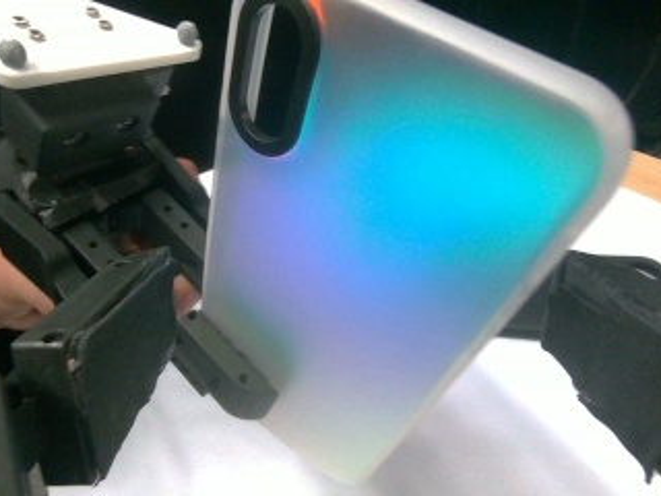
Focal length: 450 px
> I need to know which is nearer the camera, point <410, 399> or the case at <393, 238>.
the case at <393, 238>
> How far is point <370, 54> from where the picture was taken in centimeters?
7.8 cm
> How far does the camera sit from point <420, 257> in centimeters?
9.2 cm
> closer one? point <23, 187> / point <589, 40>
point <23, 187>
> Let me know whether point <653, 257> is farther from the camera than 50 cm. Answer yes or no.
no
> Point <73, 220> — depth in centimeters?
15.9 cm
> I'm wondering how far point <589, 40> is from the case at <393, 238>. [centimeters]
153.7 cm
